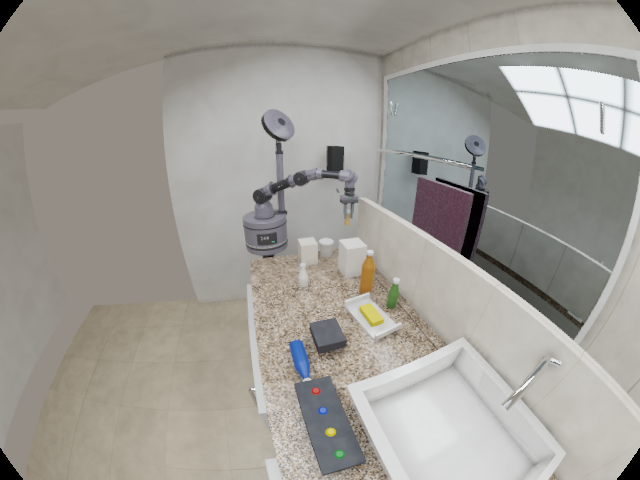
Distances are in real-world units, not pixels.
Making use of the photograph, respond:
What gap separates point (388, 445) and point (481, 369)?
444 millimetres

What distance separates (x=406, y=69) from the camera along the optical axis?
149.2cm

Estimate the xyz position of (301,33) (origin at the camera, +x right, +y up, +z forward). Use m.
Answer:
(-0.154, 1.720, 1.365)

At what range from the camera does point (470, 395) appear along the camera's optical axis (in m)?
0.592

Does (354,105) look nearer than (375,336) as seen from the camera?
No

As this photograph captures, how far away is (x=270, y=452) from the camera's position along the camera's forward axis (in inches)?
40.39

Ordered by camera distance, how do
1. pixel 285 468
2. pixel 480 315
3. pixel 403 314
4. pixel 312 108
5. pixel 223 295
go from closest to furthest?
pixel 285 468
pixel 480 315
pixel 403 314
pixel 312 108
pixel 223 295

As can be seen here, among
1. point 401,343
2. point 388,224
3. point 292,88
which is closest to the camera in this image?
point 401,343

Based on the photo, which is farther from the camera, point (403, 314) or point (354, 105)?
point (354, 105)

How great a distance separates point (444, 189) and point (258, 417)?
6.681 ft

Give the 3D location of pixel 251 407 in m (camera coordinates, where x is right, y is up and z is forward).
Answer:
(-0.510, -1.246, 1.342)

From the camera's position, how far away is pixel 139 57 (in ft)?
3.615

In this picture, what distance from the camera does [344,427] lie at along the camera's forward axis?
0.528 meters

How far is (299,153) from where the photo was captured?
6.794 feet

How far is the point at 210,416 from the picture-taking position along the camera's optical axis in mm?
1211

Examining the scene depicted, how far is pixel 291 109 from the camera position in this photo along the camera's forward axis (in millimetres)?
1871

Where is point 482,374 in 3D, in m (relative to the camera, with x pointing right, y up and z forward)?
(0.584, -0.483, 0.580)

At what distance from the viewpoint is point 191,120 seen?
164.2cm

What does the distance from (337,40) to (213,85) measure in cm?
117.9

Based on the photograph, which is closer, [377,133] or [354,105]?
[354,105]

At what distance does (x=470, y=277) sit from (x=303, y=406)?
73.7 cm

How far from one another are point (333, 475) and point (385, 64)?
2.907m

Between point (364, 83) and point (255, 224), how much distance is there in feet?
5.794
